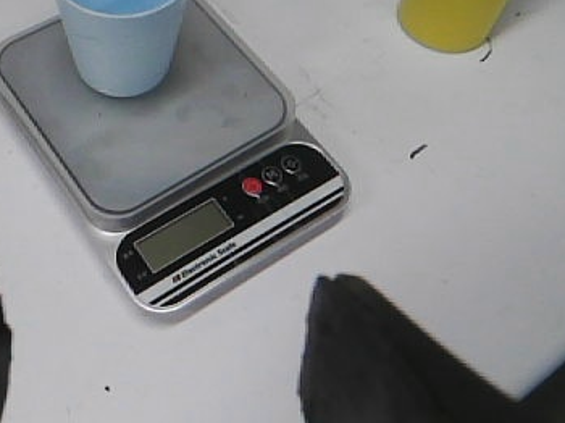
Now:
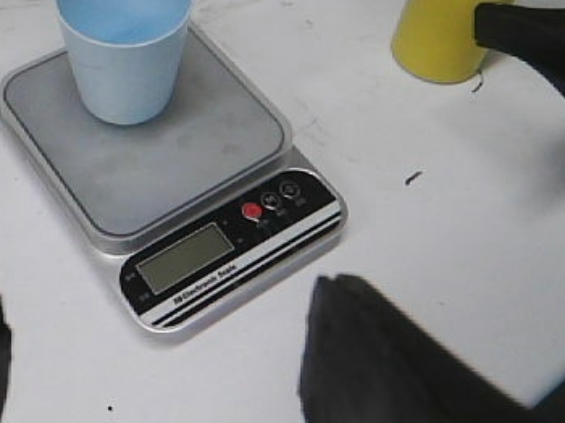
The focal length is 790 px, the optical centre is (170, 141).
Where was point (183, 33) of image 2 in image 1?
[182, 1]
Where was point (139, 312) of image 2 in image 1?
[137, 291]
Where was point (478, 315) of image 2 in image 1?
[483, 293]
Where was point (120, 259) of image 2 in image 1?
[117, 236]
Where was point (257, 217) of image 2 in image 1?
[258, 192]
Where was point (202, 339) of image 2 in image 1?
[201, 318]
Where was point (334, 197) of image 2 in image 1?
[337, 172]
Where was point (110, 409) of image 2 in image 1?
[107, 389]
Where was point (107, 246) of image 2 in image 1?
[104, 223]
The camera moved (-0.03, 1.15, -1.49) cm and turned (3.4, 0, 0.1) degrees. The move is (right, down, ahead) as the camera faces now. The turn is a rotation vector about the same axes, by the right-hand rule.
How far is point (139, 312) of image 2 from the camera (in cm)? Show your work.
In image 1: (137, 291)
Lens distortion: small
Without the rotation = (137, 291) rotated by (-3.4, 0, -0.1) degrees = (137, 340)
Disparity in y = 340 − 312 = 28 px
Pixels from centre = 340 − 141 = 199 px
Depth = (focal length × move down − pixels from centre × move ahead) ÷ disparity = (790 × 1.15 − 199 × (-1.49)) ÷ 28 = (908.5 − (-296.51)) ÷ 28 = 1205.01 ÷ 28 = 43.0 cm
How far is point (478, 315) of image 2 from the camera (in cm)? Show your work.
In image 1: (483, 293)
Lens distortion: small
Without the rotation = (483, 293) rotated by (-3.4, 0, -0.1) degrees = (487, 342)
Disparity in y = 342 − 315 = 27 px
Pixels from centre = 342 − 141 = 201 px
Depth = (focal length × move down − pixels from centre × move ahead) ÷ disparity = (790 × 1.15 − 201 × (-1.49)) ÷ 27 = (908.5 − (-299.49)) ÷ 27 = 1207.99 ÷ 27 = 44.7 cm
